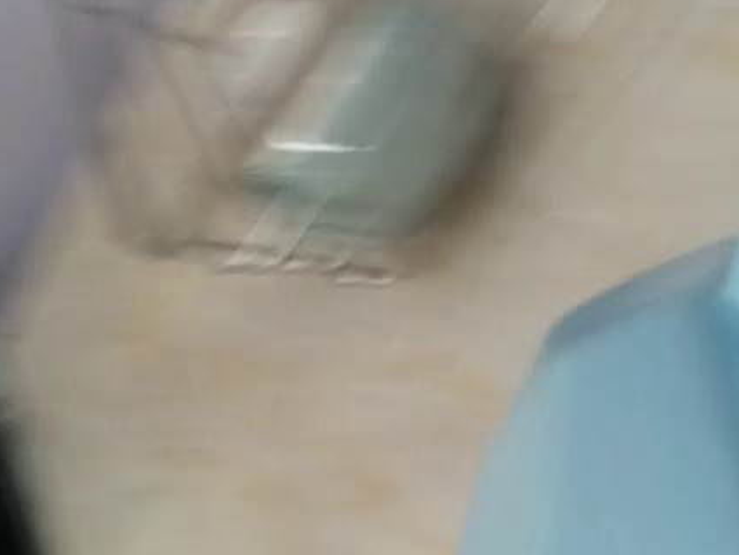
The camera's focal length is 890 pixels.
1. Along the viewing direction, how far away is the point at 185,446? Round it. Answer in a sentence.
The z-distance from the camera to the point at 185,446 is 44 cm.
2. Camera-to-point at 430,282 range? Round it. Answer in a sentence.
The estimated depth of the point at 430,282 from the camera is 34 cm.
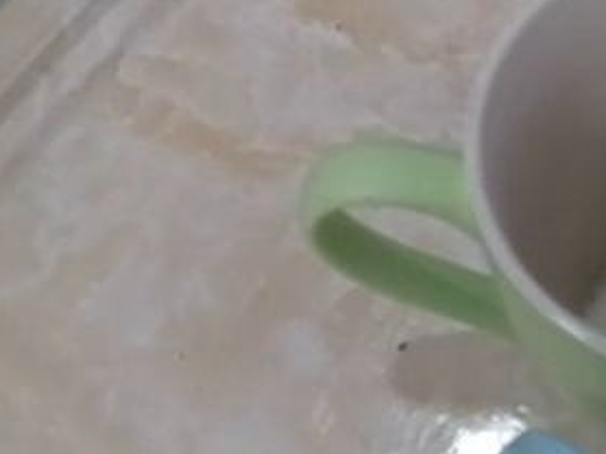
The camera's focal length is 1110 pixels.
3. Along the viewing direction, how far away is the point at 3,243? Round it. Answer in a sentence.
The z-distance from the camera to the point at 3,243 is 32 cm.
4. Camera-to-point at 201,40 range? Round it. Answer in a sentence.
The estimated depth of the point at 201,40 from the camera is 33 cm.
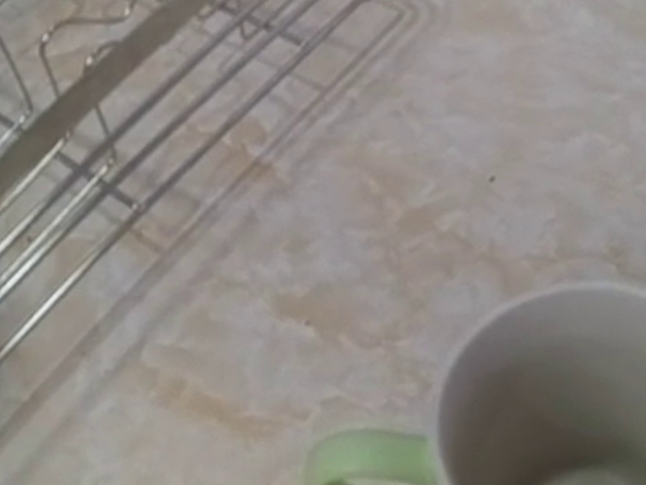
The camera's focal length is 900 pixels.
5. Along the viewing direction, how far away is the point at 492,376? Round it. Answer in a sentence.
The z-distance from the camera to the point at 492,376 is 23 cm.
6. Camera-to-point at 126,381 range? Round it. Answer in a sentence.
The estimated depth of the point at 126,381 from the camera is 35 cm.
